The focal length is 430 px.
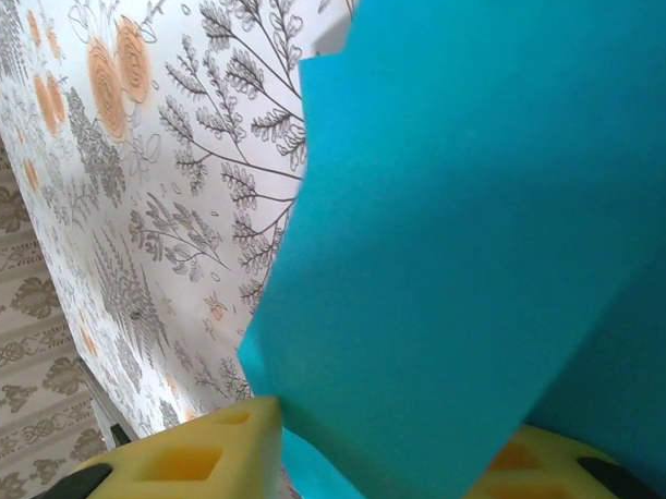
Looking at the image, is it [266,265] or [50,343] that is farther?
[50,343]

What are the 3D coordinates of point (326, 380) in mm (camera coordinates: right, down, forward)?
(-1, 26, 83)

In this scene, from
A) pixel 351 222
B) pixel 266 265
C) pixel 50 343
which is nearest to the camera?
pixel 351 222

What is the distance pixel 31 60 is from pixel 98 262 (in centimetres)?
14.4

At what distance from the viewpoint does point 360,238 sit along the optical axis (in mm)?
76

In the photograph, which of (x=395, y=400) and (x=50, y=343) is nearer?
(x=395, y=400)

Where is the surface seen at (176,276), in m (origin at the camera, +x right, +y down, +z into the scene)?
(-0.071, 0.012, 0.193)

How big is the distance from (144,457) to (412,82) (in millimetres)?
71

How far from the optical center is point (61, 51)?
22.6 centimetres

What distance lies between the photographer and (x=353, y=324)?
7.7cm

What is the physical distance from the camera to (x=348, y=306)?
0.078 meters

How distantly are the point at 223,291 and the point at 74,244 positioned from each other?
0.292 meters

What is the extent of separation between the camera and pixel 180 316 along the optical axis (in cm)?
20.7

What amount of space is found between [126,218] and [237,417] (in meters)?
0.179

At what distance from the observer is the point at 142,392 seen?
1.141 feet

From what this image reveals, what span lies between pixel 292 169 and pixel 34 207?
1.785ft

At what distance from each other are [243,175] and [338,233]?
0.053m

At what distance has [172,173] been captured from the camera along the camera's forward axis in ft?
0.526

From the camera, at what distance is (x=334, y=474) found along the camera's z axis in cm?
8.4

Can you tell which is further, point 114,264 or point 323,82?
point 114,264

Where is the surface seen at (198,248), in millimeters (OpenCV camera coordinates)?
(-51, 0, 163)

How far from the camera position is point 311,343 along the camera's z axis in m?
0.086

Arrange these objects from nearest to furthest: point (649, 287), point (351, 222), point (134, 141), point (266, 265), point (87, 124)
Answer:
point (649, 287) < point (351, 222) < point (266, 265) < point (134, 141) < point (87, 124)
